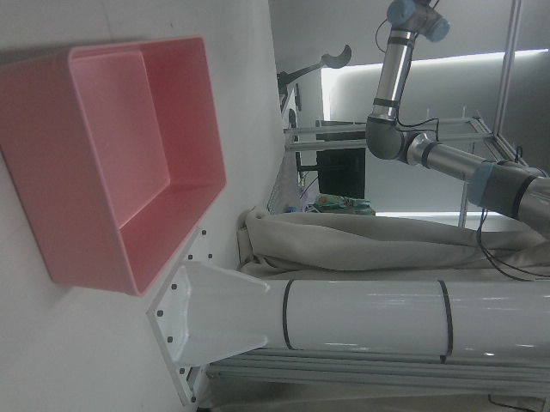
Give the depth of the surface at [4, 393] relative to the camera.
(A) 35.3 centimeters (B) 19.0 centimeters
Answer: A
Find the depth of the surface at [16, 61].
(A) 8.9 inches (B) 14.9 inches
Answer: B
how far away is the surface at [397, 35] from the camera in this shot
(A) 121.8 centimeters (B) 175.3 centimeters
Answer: A
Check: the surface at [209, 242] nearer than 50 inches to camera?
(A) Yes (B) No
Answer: A
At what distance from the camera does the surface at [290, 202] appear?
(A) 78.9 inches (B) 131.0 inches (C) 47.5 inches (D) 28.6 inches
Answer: A
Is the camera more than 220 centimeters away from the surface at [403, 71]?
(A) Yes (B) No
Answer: B
